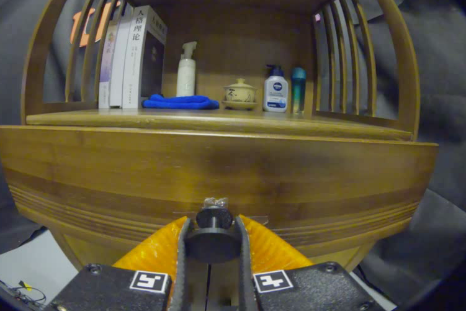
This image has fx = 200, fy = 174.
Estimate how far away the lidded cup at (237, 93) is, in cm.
46.2
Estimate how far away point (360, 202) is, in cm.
15.6
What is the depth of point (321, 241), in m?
0.158
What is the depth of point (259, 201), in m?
0.155
